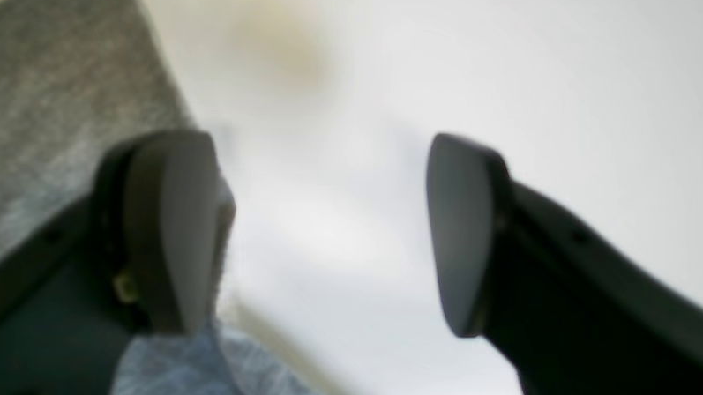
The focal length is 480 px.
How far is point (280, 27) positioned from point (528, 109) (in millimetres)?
82

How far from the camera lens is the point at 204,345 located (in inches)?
5.23

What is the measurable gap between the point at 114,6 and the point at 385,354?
13.9cm

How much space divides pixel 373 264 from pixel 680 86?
0.381 ft

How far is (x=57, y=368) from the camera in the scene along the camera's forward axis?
0.226 feet

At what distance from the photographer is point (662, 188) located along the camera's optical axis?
16.8cm

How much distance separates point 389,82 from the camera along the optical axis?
5.99 inches

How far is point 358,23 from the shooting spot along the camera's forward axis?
0.149 meters

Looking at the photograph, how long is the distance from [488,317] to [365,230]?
7.0 cm

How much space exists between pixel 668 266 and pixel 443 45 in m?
0.108

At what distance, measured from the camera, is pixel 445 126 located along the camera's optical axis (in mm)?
155

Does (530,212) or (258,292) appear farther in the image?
(258,292)

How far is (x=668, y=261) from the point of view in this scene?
0.171 m

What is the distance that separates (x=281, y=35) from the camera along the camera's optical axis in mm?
147

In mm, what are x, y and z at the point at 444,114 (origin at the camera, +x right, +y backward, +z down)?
(29, -155, -26)

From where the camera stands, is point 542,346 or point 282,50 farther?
point 282,50

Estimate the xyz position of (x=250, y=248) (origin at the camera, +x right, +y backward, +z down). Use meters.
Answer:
(-0.033, -0.154, 0.016)

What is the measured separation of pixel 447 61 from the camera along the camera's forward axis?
0.153m

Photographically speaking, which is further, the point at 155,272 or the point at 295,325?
the point at 295,325

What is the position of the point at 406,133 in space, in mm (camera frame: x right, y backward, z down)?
(17, -155, -20)

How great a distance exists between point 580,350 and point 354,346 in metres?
0.102
